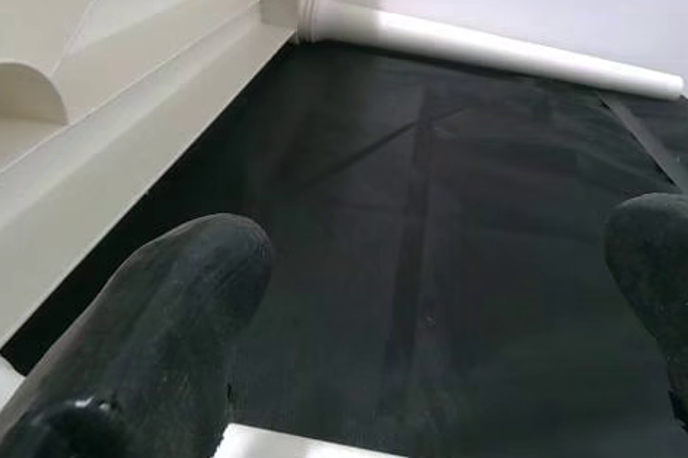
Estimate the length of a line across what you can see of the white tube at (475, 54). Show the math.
True span ≈ 41.4 cm
Opposite edges: (301, 14), (665, 98)
Apparent span = √((665 - 301)² + (98 - 14)²) = 374 px
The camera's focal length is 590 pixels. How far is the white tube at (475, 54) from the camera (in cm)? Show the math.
Depth = focal length · true span / apparent span = 590 · 41.4 / 374 = 65.3 cm
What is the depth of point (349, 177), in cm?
39.1
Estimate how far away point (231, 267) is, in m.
0.08
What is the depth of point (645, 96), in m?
0.67
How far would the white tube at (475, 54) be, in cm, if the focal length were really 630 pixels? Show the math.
Depth = focal length · true span / apparent span = 630 · 41.4 / 374 = 69.7 cm
